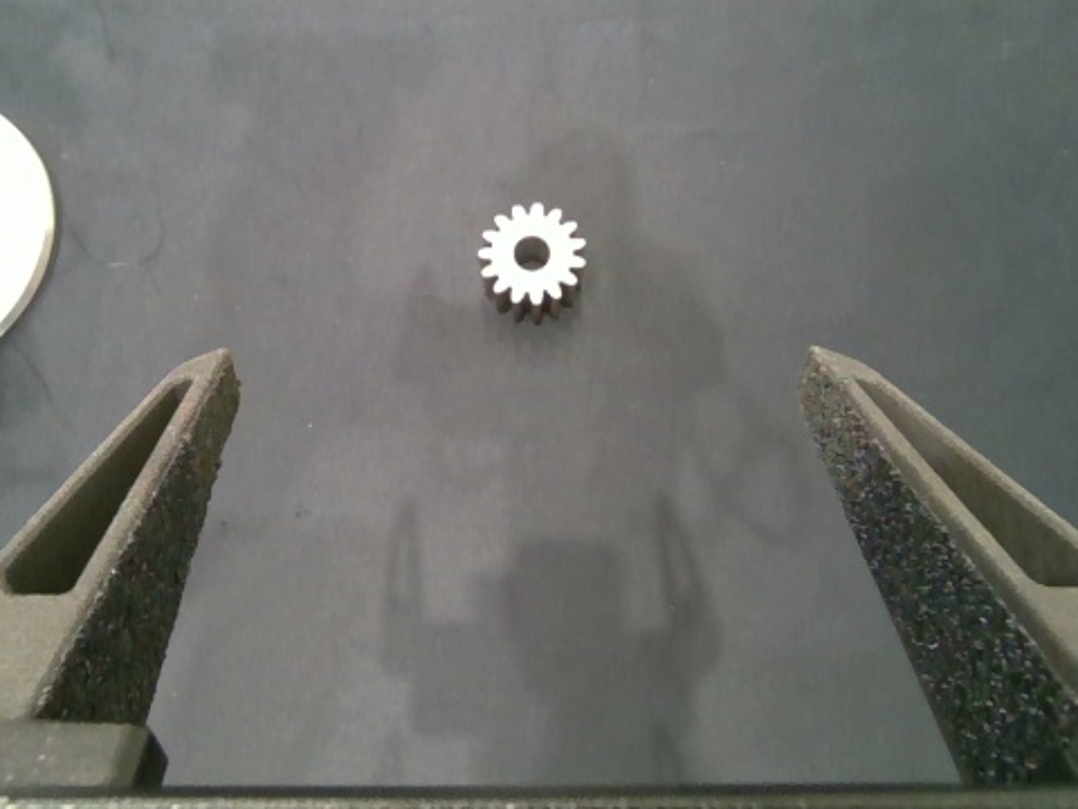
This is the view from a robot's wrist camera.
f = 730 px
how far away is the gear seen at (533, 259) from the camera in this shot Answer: 304 mm
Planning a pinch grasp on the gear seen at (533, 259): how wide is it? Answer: 40 mm
